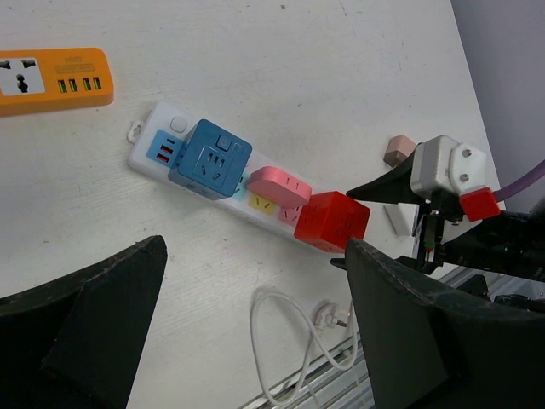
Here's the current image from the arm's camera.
Prompt: Is 0.13m of forward travel enough to carry the fingertips beyond the point where they line up with the white power strip near (167,118)?
Response: No.

Prompt: Is the smooth orange plastic power strip near (77,77) right or left of the gripper's fingertips from this viewpoint?
Response: Left.

Prompt: Is the white power strip near (167,118) to the right of the gripper?
Response: No.

Prompt: To get the red socket cube near (332,217) over to the white power strip near (167,118), would it have to go right or left in the image?
Response: Left.

